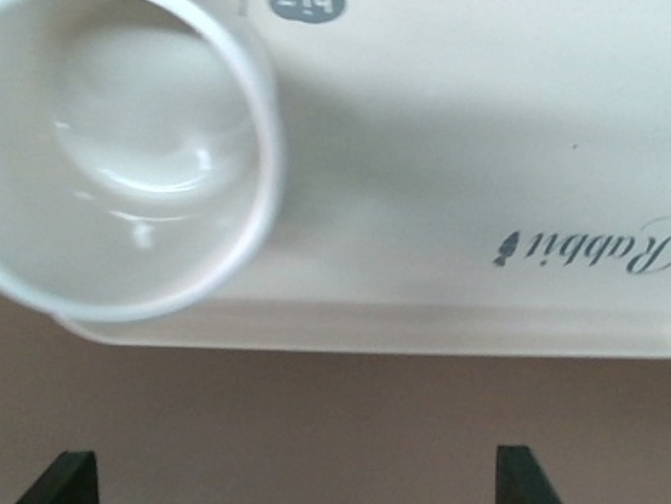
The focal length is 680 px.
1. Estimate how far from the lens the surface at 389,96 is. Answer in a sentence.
The surface at 389,96 is at a depth of 257 mm.
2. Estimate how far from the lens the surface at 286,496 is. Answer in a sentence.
The surface at 286,496 is at a depth of 332 mm.
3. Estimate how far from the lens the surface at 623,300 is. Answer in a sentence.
The surface at 623,300 is at a depth of 299 mm.
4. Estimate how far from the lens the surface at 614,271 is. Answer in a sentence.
The surface at 614,271 is at a depth of 293 mm.
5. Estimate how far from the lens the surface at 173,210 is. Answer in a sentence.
The surface at 173,210 is at a depth of 263 mm.
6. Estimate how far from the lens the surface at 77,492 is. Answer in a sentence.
The surface at 77,492 is at a depth of 143 mm.
